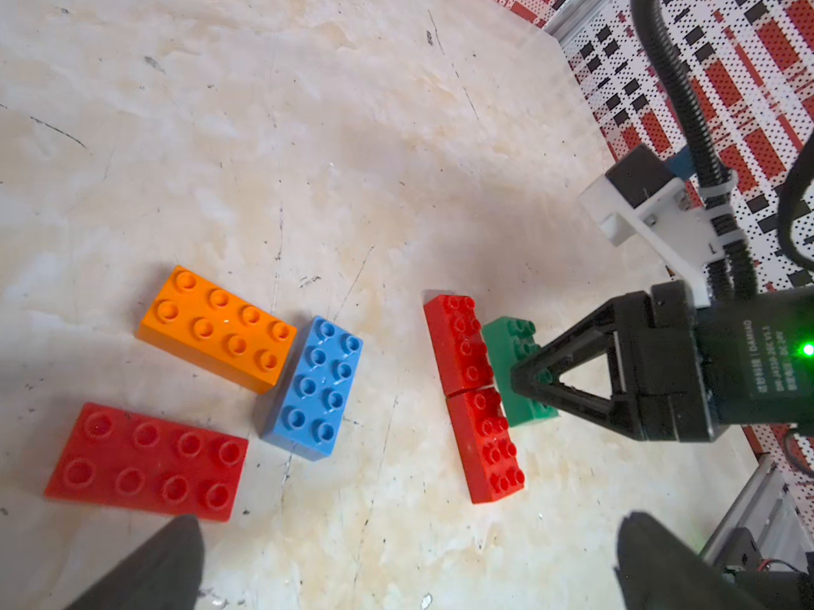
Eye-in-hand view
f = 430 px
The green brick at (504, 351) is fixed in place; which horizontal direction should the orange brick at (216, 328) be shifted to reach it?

Right.

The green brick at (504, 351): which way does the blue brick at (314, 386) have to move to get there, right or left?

Right.

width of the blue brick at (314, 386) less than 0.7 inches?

No.

